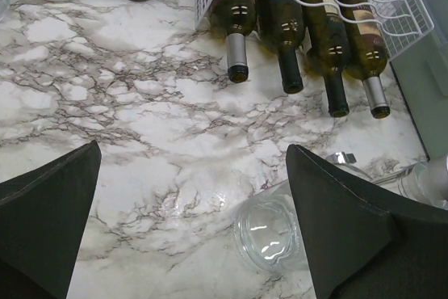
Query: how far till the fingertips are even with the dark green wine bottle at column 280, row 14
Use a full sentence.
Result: Measured along the approach axis, the fingertips are short of the dark green wine bottle at column 280, row 14 by 355 millimetres.
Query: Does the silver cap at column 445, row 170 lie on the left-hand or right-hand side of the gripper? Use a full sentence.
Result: In the photo, the silver cap at column 445, row 170 is found to the right of the gripper.
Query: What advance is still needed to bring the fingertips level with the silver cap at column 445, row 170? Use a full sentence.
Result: Looking down the gripper's axis, the fingertips are behind the silver cap at column 445, row 170 by 16 millimetres.
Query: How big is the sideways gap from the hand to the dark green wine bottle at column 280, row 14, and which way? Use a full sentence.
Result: Relative to the jaws, the side-to-side position of the dark green wine bottle at column 280, row 14 is 123 millimetres to the right.
